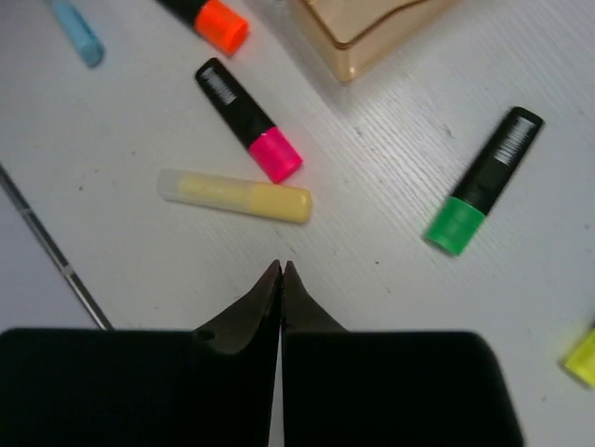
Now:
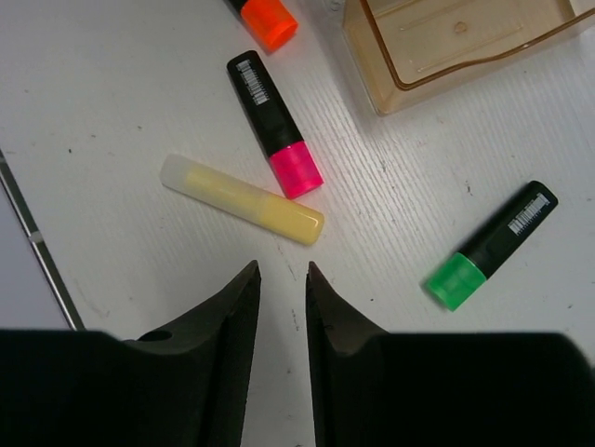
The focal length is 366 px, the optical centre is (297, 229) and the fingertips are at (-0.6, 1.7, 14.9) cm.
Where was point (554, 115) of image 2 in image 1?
[521, 37]
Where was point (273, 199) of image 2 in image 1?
[259, 187]
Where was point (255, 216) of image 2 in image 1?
[247, 207]
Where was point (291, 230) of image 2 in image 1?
[283, 212]
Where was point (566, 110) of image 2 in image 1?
[533, 29]
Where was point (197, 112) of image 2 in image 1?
[178, 126]
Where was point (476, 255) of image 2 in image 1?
[470, 195]
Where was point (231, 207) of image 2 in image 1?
[224, 203]
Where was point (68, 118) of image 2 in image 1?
[74, 161]
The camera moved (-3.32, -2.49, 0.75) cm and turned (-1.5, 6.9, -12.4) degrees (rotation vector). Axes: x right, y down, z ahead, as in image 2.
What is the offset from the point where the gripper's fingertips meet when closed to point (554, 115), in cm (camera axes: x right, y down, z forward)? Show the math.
In image 1: (521, 37)
Lens distortion: small
Corrected for the turn = (521, 37) rotated by (1.5, -6.9, 12.4) degrees = (501, 84)
Parallax in x = 501 - 554 = -53 px
Pixels from centre = 501 - 297 = 204 px
Depth = (focal length * move right - pixels from centre * move ahead) / parallax = (366 * (-3.32) - 204 * 0.75) / (-53) = (-1215.12 - 153) / (-53) = -1368.12 / (-53) = 25.8 cm
Right of the camera: about 18.4 cm
Down from the camera: about -8.2 cm
Offset = (right, down, depth) - fingertips = (18.4, -8.2, 25.8) - (-0.6, 1.7, 14.9) = (19.0, -9.9, 10.9) cm
If I closed now, would that point be between the fingertips? no
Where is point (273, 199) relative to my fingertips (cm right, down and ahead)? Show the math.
In image 1: (259, 187)
Lens distortion: small
Corrected for the turn = (259, 187) rotated by (1.5, -6.9, 12.4) degrees = (225, 164)
Parallax in x = 225 - 273 = -48 px
Pixels from centre = 225 - 297 = -72 px
Depth = (focal length * move right - pixels from centre * move ahead) / parallax = (366 * (-3.32) - (-72) * 0.75) / (-48) = (-1215.12 - (-54)) / (-48) = -1161.12 / (-48) = 24.2 cm
Right of the camera = (x - centre x) * depth / focal length = (273 - 297) * 24.2 / 366 = -1.6 cm
Down from the camera = (y - centre y) * depth / focal length = (199 - 229) * 24.2 / 366 = -2.0 cm
Offset = (right, down, depth) - fingertips = (-1.6, -2.0, 24.2) - (-0.6, 1.7, 14.9) = (-1.0, -3.7, 9.3) cm
If I closed now, would that point be between the fingertips? no
